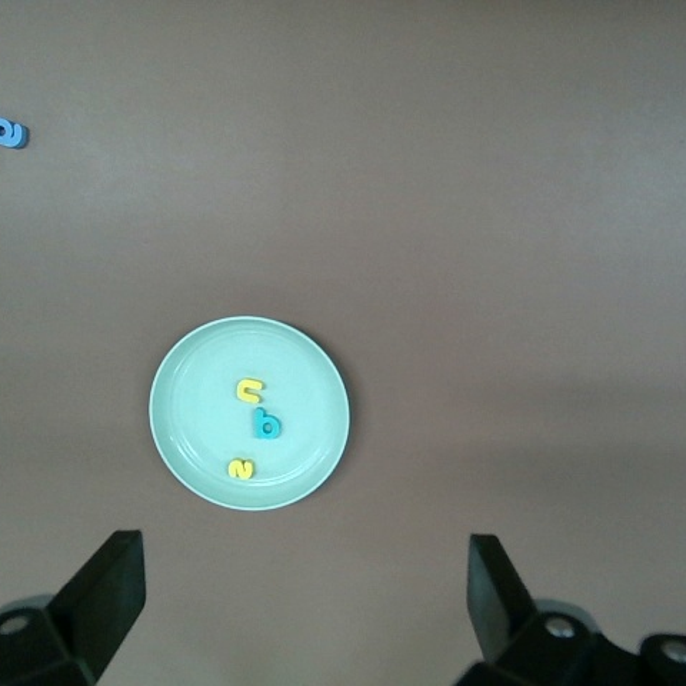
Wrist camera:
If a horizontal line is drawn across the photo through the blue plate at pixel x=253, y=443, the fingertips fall below it.
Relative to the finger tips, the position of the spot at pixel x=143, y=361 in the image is higher.
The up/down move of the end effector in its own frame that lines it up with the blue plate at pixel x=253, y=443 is 89 mm down.
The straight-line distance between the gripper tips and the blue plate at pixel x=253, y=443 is 418 mm.
